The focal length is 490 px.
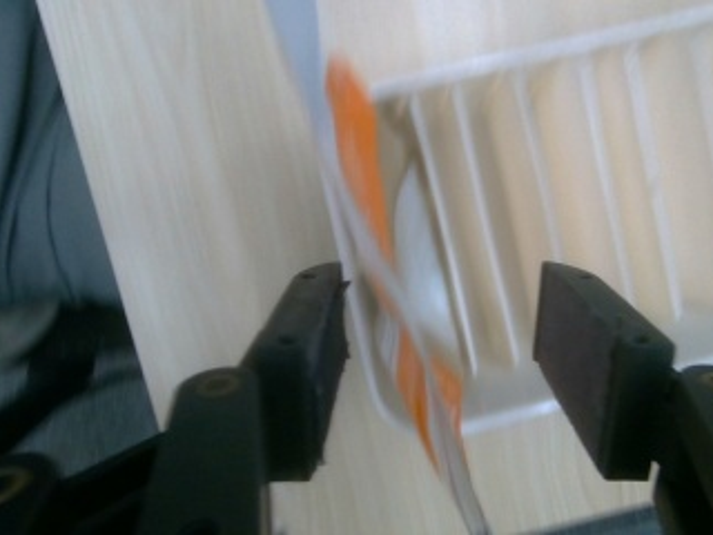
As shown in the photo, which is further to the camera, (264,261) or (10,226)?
(10,226)

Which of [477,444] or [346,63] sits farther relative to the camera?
[477,444]

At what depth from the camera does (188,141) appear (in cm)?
26.9

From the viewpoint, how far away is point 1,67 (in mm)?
313

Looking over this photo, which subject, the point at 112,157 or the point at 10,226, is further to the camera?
the point at 10,226

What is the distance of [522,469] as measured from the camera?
11.48 inches

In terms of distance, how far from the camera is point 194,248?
275 mm

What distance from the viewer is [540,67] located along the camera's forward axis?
10.18 inches

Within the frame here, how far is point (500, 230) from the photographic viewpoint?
10.39 inches

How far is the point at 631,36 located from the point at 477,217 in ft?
0.435

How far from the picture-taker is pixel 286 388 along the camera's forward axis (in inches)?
2.89

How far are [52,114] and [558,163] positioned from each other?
0.325m

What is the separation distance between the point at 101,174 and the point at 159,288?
68 millimetres

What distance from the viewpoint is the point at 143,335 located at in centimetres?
28.0

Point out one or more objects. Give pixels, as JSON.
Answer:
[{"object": "orange-and-white packet", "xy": [399, 324]}]

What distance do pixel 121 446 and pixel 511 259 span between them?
928 millimetres

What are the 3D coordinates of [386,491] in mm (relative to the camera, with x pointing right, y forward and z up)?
(18, 284, -132)

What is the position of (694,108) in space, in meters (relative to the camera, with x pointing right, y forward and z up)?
(0.188, 0.252, 0.089)
